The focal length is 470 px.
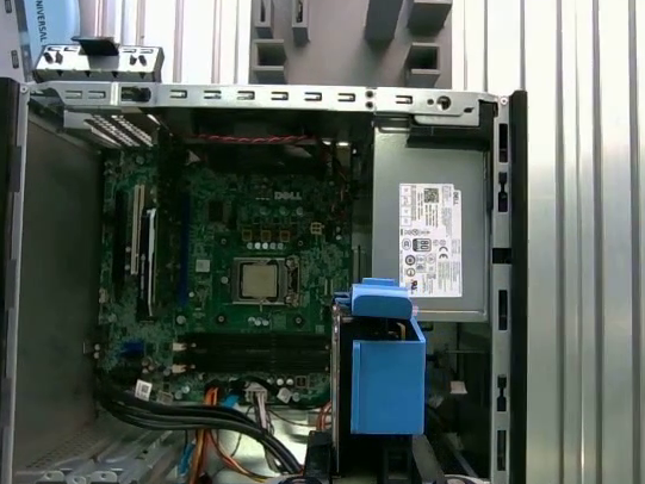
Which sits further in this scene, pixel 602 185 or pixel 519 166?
pixel 602 185

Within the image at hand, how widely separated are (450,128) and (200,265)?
26.9cm

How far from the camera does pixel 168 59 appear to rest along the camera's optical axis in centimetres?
49.6

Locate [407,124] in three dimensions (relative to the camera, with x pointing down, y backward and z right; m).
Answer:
(-0.080, -0.325, 0.058)

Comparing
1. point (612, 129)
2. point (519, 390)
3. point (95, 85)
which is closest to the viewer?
point (519, 390)

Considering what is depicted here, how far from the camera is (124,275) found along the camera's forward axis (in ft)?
1.501

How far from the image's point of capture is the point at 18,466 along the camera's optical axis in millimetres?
321

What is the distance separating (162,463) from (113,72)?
30.0 centimetres

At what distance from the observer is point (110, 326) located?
0.456m

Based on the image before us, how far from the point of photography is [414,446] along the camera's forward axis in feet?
0.431

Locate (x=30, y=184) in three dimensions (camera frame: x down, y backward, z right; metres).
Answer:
(-0.043, -0.358, -0.217)

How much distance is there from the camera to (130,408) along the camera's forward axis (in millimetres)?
385

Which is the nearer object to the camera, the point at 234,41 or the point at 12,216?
the point at 12,216

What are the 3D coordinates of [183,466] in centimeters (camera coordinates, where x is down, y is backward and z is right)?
(18.9, -39.0, -11.7)

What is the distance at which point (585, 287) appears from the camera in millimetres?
469

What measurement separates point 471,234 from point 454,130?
0.230 feet

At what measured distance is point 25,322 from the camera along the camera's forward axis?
0.348m

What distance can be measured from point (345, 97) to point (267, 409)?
0.291 metres

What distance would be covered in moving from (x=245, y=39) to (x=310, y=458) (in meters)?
0.461

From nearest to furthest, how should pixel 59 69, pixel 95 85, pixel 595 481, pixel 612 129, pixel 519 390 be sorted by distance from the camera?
pixel 519 390 < pixel 95 85 < pixel 59 69 < pixel 595 481 < pixel 612 129

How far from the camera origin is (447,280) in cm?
31.6

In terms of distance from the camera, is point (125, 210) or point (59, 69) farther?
point (125, 210)

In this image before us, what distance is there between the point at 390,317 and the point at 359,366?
1.7 centimetres
